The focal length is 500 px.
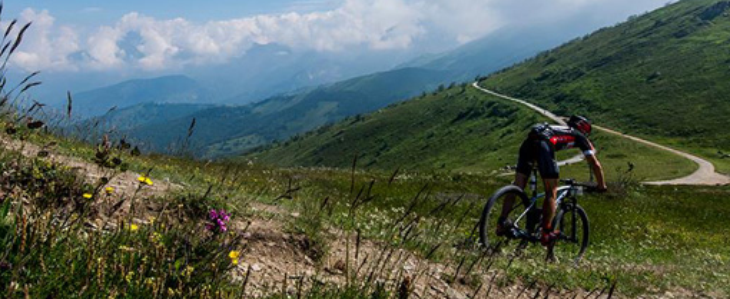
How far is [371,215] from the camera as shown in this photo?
12821 mm

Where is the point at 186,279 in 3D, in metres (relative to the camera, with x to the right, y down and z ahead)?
(-1.39, 1.02, 3.79)

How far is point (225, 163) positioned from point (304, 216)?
701cm

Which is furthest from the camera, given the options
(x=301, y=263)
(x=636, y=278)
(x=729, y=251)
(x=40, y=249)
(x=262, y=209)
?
(x=729, y=251)

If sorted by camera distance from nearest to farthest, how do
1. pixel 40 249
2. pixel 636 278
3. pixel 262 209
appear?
pixel 40 249 < pixel 262 209 < pixel 636 278

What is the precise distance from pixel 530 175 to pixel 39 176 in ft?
30.8

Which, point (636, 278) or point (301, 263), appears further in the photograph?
point (636, 278)

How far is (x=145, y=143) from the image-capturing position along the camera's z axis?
1167 centimetres

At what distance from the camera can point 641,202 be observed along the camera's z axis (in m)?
27.8

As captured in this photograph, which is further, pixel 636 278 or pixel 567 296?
pixel 636 278

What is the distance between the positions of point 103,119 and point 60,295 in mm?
6801

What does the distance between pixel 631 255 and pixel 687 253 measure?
9.52ft

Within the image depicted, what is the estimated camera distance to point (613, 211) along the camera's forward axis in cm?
2334

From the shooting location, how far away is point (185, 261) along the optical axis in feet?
12.4

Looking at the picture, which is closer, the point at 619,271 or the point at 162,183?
the point at 162,183

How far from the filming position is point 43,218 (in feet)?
11.8

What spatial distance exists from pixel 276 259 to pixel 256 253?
295 millimetres

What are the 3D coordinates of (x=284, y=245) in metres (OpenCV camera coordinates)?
(-1.25, 1.46, 7.50)

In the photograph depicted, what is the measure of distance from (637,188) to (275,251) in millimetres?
34733

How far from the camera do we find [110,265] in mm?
3571

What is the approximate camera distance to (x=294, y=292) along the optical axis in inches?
201

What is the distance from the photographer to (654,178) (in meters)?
65.9

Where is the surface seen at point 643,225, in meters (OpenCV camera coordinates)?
(11.00, 3.04, 20.50)
